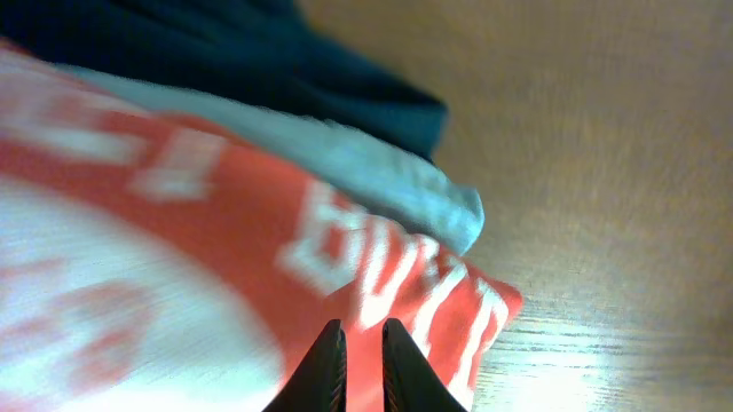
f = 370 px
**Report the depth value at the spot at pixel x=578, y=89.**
In camera coordinates, the spot at pixel x=578, y=89 has a depth of 21.3 cm.

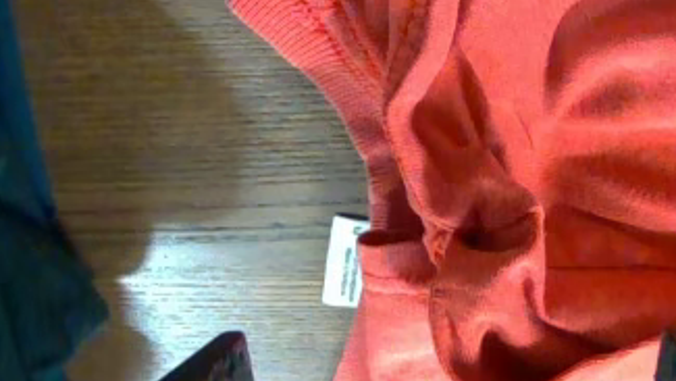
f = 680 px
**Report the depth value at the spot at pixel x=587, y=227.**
In camera coordinates, the spot at pixel x=587, y=227 has a depth of 17.1 cm.

